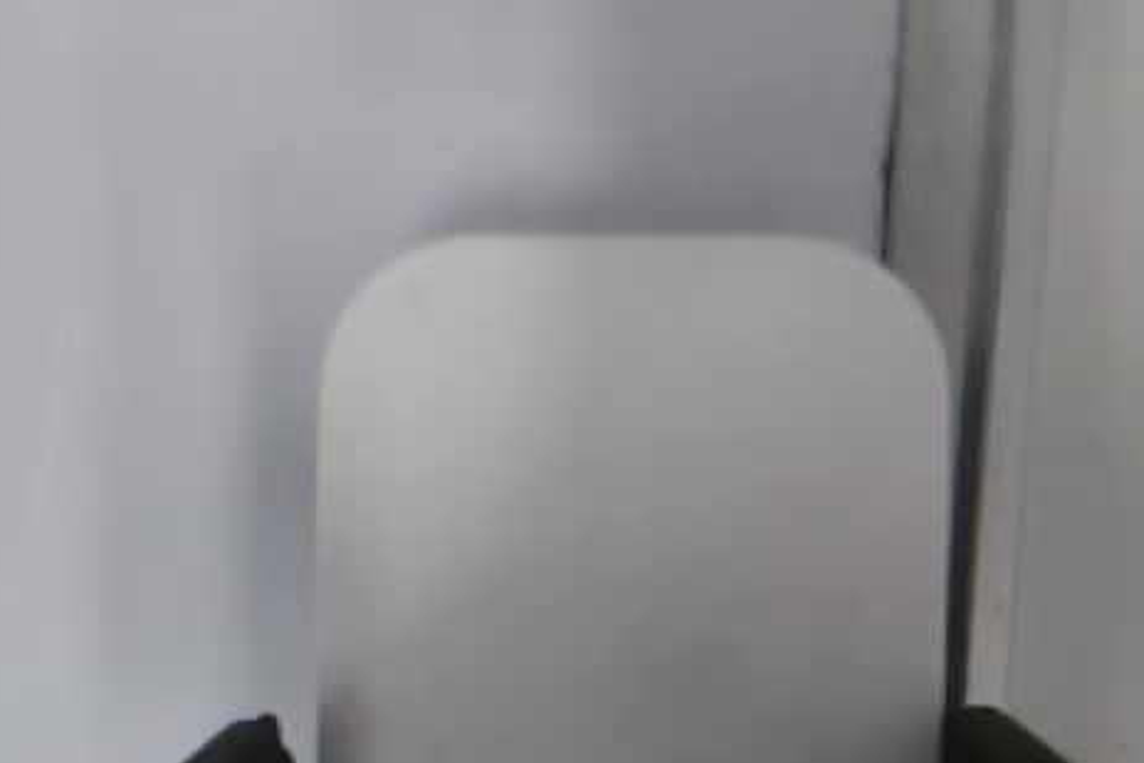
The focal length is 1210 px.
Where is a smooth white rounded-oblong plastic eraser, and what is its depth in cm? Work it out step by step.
Pixel: (636, 737)
Edges: (319, 706), (942, 706)
Apparent size = 942 - 319 = 623 px
Actual size ≈ 5.9 cm
Distance = focal length × actual size / apparent size = 1210 × 5.9 / 623 = 11.5 cm
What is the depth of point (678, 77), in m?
0.143
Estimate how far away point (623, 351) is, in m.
0.113
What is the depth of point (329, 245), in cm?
14.7
